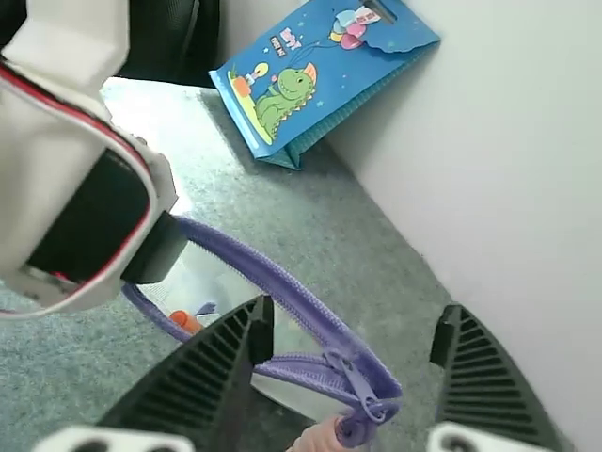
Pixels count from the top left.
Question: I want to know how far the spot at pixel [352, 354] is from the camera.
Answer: about 15.7 cm

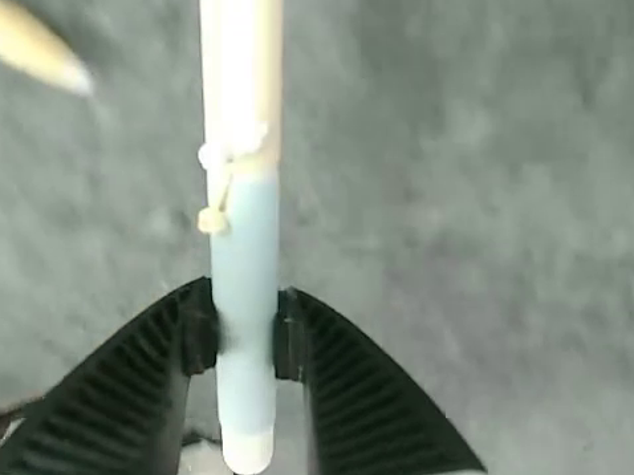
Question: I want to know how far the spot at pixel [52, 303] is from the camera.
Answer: about 20.1 cm

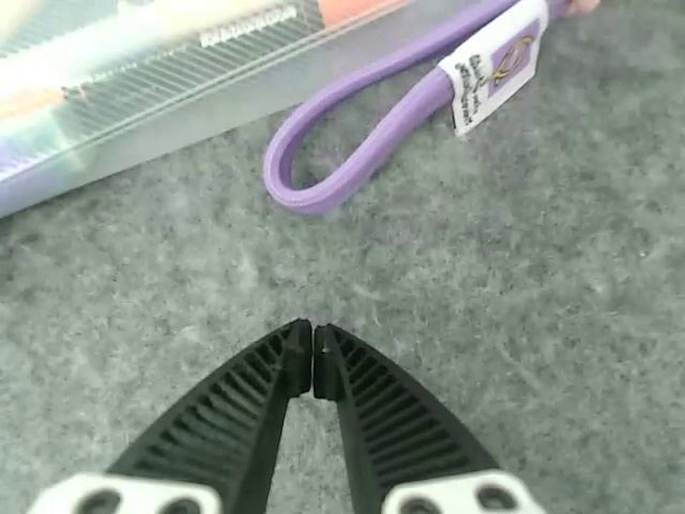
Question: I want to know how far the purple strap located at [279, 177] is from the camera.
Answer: about 13.5 cm

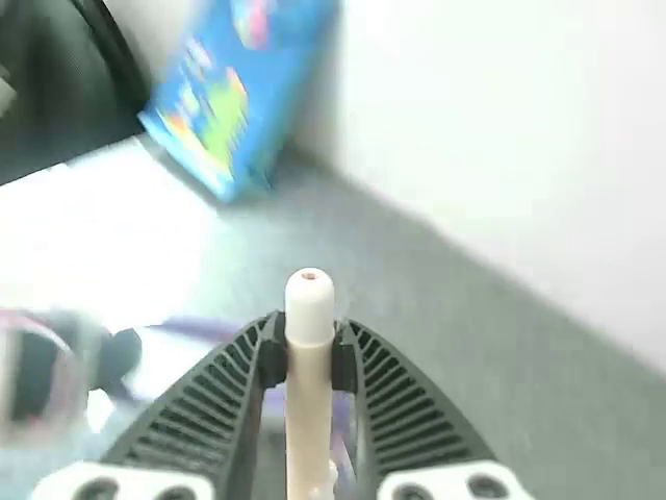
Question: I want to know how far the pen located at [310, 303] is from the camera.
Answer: about 11.9 cm

